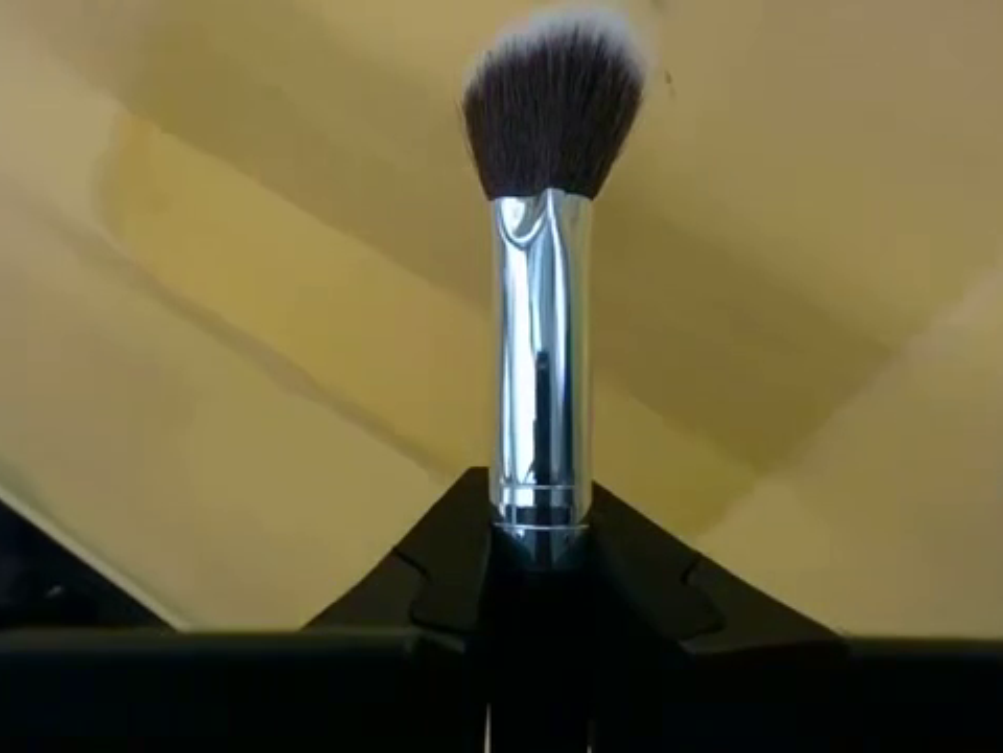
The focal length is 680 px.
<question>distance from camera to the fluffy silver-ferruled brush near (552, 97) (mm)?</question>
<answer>81 mm</answer>
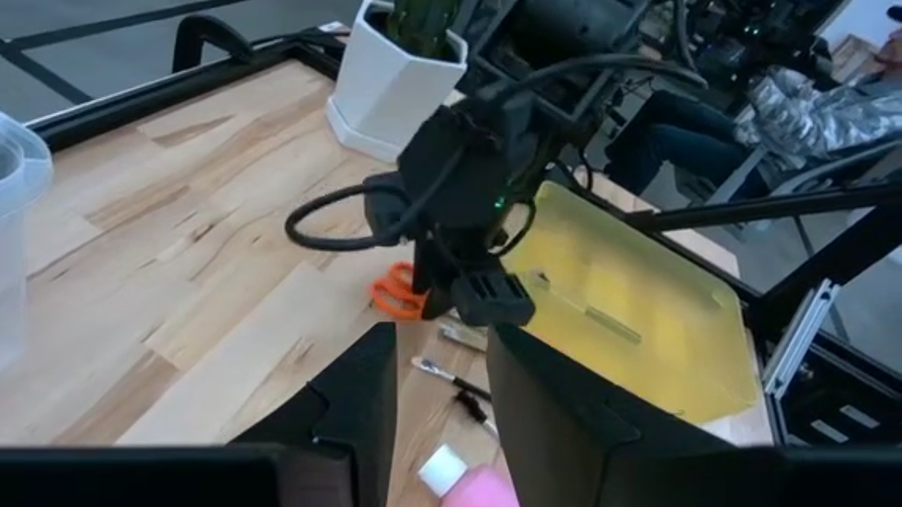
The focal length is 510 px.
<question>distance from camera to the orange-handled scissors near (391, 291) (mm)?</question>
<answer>459 mm</answer>
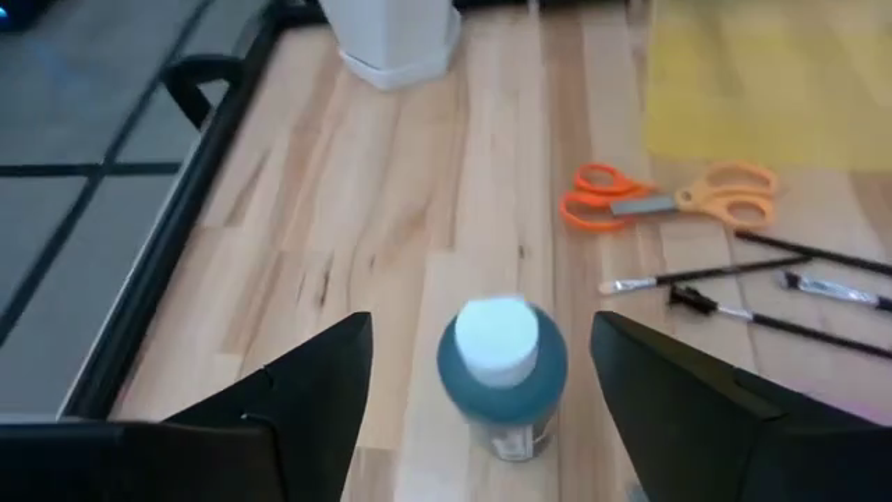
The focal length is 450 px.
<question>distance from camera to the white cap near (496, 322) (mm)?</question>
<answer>151 mm</answer>
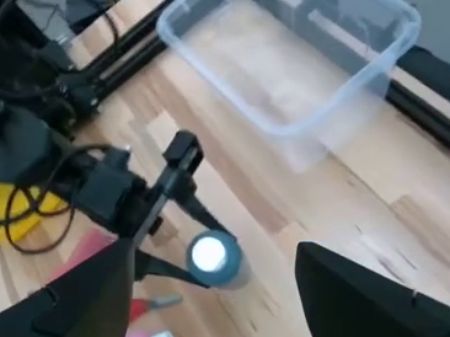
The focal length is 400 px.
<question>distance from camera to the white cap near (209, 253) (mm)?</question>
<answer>354 mm</answer>
